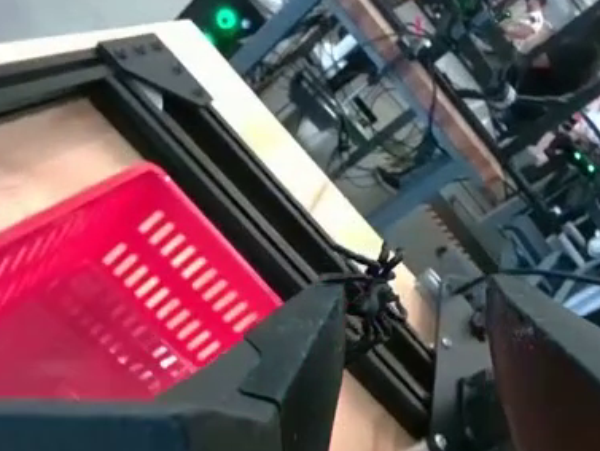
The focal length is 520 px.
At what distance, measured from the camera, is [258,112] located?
1.564 ft

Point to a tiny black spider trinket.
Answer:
(374, 287)

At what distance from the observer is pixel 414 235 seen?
2828 millimetres

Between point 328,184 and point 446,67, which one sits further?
point 446,67

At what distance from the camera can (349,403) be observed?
336 mm

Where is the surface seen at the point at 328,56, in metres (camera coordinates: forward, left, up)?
(2.427, -0.142, 0.800)

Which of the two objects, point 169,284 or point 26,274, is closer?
point 26,274

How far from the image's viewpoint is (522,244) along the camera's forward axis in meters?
2.613

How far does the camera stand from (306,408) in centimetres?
6.9

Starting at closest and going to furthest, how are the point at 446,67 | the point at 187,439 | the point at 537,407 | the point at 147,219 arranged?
the point at 187,439 → the point at 537,407 → the point at 147,219 → the point at 446,67

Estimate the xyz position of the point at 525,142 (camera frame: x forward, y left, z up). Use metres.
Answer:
(1.417, -0.657, 0.241)

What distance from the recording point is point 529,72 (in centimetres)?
142.2

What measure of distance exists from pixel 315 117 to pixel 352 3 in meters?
1.180

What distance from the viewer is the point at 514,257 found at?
2.654 metres

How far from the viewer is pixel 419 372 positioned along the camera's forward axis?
395 millimetres

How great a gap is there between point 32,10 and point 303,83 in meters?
1.012

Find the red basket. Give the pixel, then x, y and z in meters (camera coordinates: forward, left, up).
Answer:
(51,317), at (0.231, 0.101, -0.038)

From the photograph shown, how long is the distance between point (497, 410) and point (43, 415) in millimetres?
391

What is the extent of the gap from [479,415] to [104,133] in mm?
320
